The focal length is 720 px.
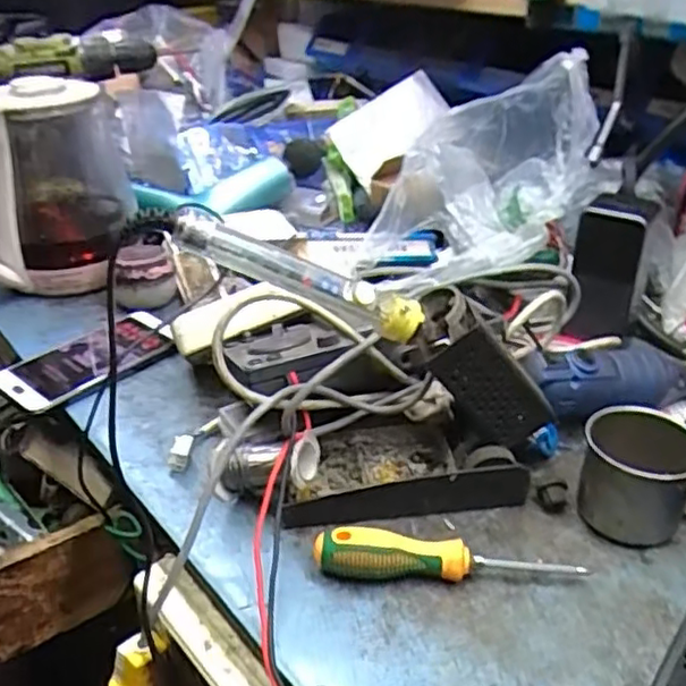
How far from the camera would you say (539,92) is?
0.610m

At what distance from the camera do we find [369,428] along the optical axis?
51.1 cm

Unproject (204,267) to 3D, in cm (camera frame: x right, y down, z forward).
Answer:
(-11.7, -6.4, 61.4)

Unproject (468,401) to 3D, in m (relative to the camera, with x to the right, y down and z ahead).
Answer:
(0.079, 0.037, 0.450)

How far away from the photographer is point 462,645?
1.278 ft

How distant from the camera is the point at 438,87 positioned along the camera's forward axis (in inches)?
38.70

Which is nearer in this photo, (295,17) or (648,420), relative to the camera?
(648,420)

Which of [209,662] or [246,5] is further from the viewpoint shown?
[246,5]

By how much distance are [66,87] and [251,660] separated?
1.738 ft

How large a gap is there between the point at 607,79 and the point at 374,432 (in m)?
0.460

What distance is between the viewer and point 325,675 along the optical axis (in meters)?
0.374

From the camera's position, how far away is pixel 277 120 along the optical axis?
1.008 m

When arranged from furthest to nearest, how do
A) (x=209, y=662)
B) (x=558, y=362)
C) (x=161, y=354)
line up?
(x=161, y=354), (x=558, y=362), (x=209, y=662)

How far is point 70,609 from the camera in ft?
2.025

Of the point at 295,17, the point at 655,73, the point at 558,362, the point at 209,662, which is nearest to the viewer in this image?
the point at 209,662

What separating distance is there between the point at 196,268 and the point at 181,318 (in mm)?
54

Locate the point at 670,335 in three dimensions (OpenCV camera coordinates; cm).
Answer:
(29.4, -0.7, 64.8)

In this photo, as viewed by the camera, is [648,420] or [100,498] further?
[100,498]

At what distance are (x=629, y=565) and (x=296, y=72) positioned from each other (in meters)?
0.928

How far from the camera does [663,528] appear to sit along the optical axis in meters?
0.443

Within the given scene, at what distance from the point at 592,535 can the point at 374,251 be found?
0.993 feet

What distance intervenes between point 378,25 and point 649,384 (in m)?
0.660

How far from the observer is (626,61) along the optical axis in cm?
67.2
